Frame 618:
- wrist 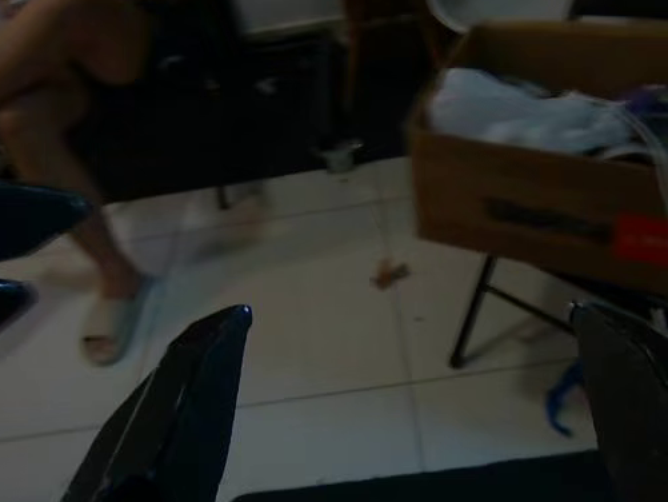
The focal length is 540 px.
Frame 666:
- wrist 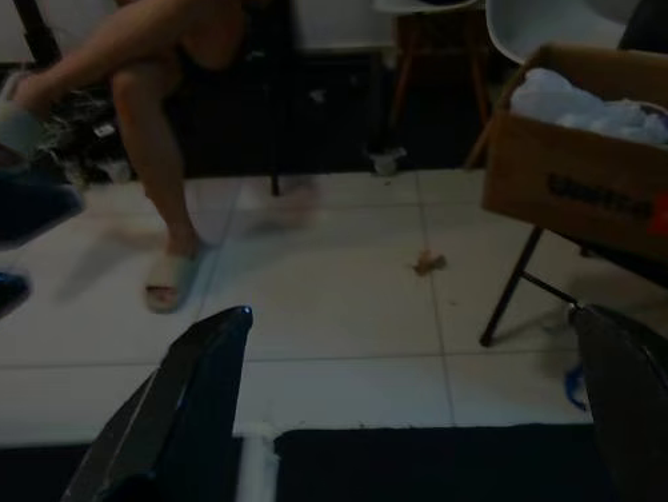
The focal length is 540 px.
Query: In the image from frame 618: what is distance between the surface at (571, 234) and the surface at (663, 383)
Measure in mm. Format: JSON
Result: {"result_mm": 556}
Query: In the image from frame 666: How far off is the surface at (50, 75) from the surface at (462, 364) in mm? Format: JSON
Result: {"result_mm": 1013}
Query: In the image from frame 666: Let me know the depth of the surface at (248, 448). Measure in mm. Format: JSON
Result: {"result_mm": 994}
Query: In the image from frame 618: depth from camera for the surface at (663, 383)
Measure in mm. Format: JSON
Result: {"result_mm": 75}
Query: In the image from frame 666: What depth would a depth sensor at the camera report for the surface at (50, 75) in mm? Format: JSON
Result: {"result_mm": 1125}
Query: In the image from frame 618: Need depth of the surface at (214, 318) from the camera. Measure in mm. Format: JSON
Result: {"result_mm": 107}
